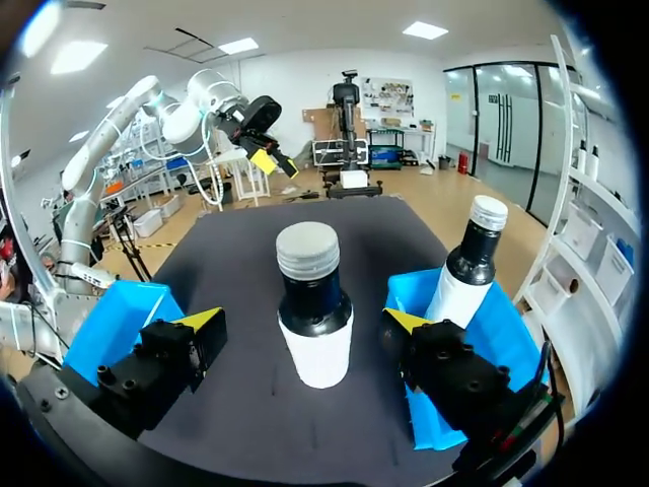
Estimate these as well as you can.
<question>In the real world, how wide is the cap near x=307, y=244 (centimetres)?</question>
<answer>about 3.9 centimetres</answer>
